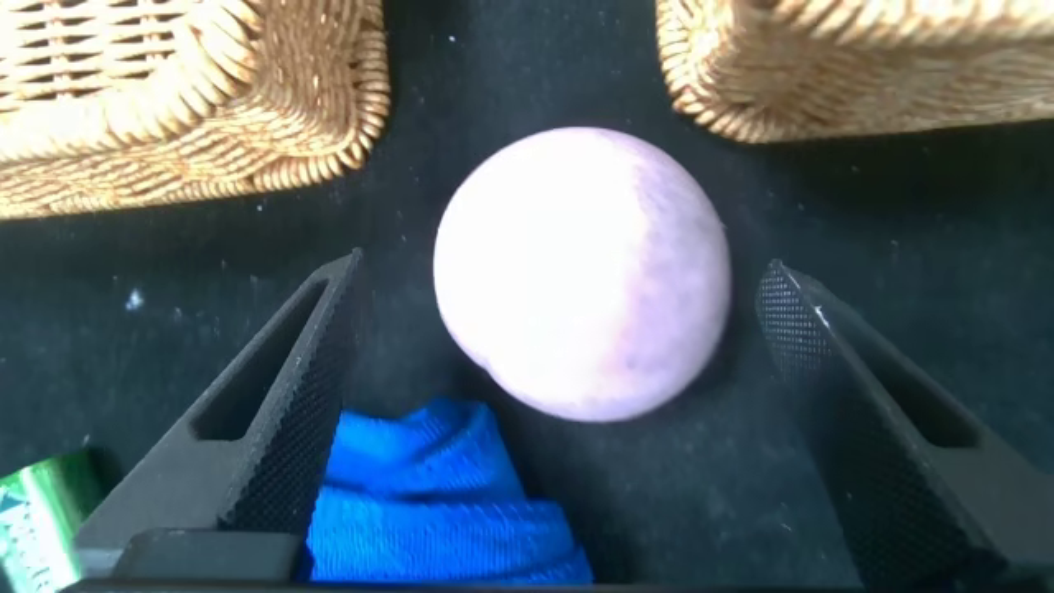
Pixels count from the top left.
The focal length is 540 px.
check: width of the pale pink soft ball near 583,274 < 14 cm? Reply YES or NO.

YES

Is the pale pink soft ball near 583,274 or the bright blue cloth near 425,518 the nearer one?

The pale pink soft ball is closer to the camera.

